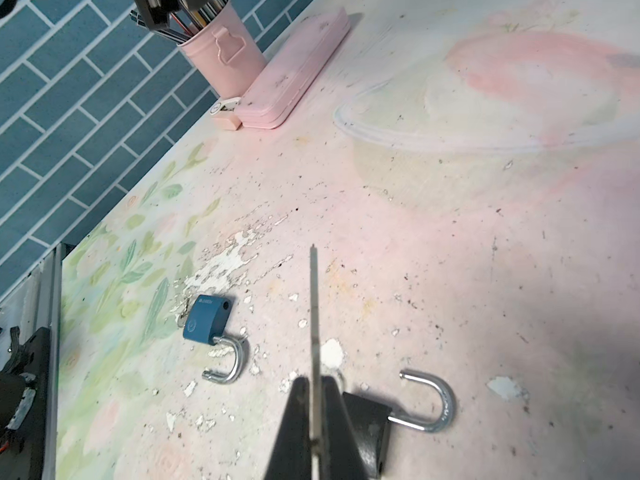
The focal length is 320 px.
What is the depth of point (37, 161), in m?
0.519
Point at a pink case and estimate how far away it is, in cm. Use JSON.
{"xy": [294, 75], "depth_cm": 40.8}
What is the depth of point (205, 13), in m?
0.400
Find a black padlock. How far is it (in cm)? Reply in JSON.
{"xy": [369, 424], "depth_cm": 16.9}
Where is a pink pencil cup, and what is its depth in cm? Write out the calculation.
Location: (226, 50)
Opposite edges: (203, 75), (251, 36)
Size in pixels = √((251 − 203)² + (75 − 36)²) = 62 px
True size ≈ 8.7 cm
Depth = focal length × true size / size in pixels = 320 × 8.7 / 62 = 44.9 cm
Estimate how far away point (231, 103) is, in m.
0.472
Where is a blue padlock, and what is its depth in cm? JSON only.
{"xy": [206, 320], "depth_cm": 26.7}
